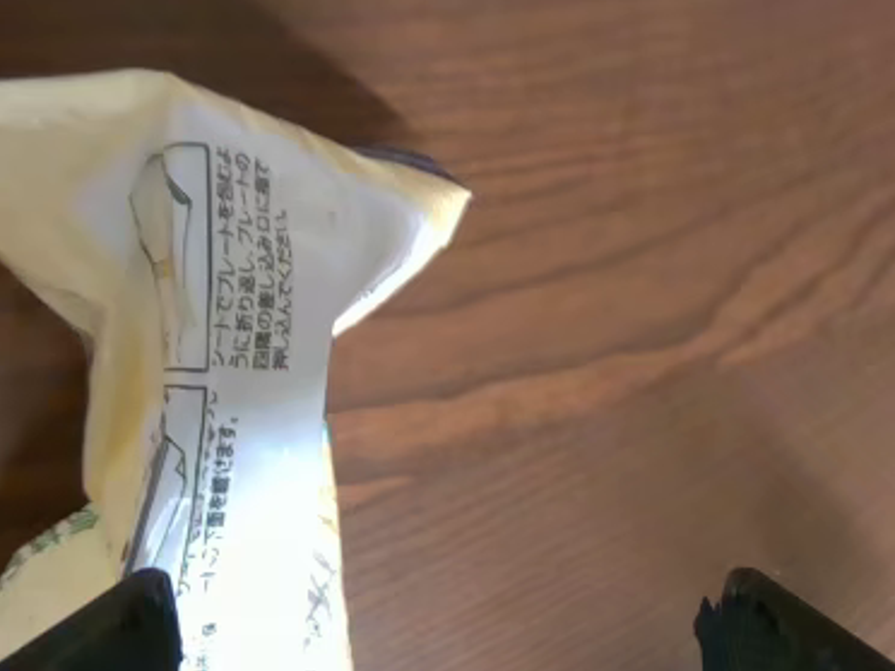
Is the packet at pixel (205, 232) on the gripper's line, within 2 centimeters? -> No
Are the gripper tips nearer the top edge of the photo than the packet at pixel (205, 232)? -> No
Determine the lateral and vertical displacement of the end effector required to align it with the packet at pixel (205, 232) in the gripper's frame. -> Left by 35 millimeters, up by 35 millimeters
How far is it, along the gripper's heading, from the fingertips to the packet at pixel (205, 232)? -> 43 millimeters
